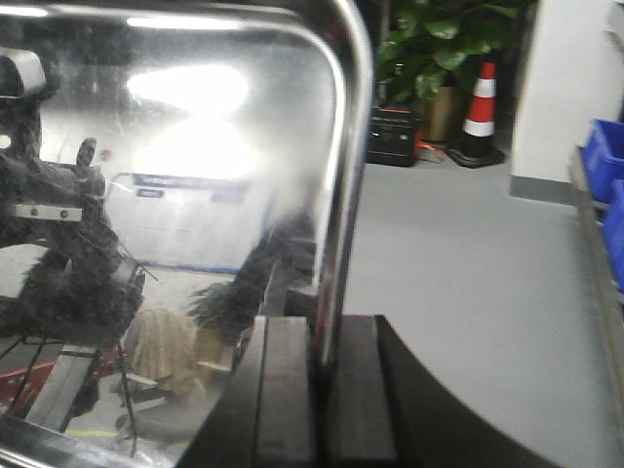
| point column 93, row 61 camera range (mm) | 192 |
| more remote of point column 566, row 61 and point column 138, row 46 | point column 566, row 61 |
| straight-line distance point column 138, row 46 to point column 73, row 177 (mm) | 55 |
| point column 323, row 376 distance from point column 58, row 107 (mm) | 158 |
| camera-to-point column 323, row 376 distance (mm) | 100 |
| distance camera to point column 87, row 58 (mm) | 192 |
| point column 58, row 107 distance to camera (mm) | 193 |
| real distance point column 566, row 61 to point column 93, row 61 (mm) | 2221 |
